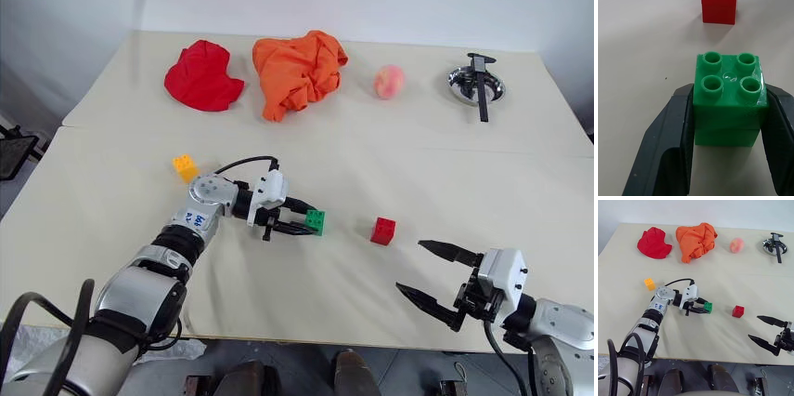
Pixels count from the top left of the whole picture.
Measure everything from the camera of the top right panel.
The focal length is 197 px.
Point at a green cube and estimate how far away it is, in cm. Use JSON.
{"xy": [728, 102], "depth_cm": 7.8}
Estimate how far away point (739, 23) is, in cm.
19.0
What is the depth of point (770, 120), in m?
0.078
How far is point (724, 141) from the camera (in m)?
0.096
